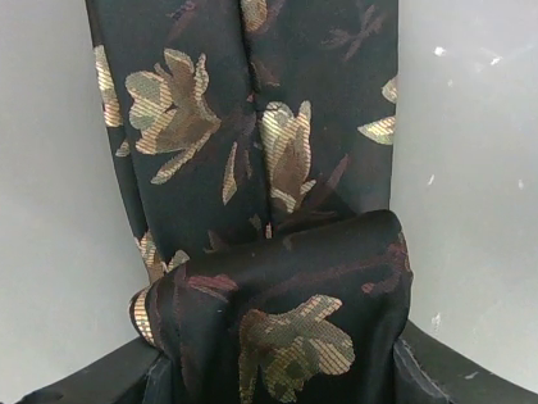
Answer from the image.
I need to line up with the fabric at 245,50. How far sideways, in centimetres? Number only. Positive means right.

-1.0

Forward gap along the approach axis between gripper tips and the fabric at 245,50, in centimetres? Number only.

2.0

